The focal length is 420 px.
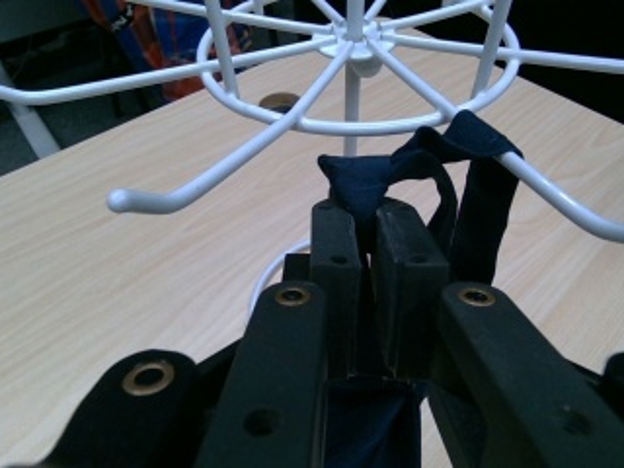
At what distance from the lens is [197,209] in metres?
0.364

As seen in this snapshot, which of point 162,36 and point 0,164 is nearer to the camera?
point 162,36

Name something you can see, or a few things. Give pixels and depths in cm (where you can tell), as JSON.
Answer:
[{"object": "white wire rack", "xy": [353, 59]}, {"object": "fabric", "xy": [361, 186], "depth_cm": 11.5}]

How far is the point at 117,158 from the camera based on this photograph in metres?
0.408

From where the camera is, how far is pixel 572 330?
0.285m

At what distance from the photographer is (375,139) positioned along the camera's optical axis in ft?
1.372

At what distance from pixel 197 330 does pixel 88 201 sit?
0.551ft

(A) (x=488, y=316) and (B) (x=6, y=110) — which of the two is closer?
(A) (x=488, y=316)

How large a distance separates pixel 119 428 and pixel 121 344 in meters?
0.261

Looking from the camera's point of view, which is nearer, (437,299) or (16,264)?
(437,299)

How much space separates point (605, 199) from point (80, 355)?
436 millimetres

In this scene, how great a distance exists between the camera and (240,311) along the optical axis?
0.993 feet

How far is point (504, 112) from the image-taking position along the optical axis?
1.468 ft

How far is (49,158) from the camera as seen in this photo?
0.409 m

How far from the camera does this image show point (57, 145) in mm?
1342

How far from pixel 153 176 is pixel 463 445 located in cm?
37.6

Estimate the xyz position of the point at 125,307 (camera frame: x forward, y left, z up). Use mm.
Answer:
(306, 132, -52)

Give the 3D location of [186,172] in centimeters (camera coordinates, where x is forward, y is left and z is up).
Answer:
(39.4, 11.5, 5.6)
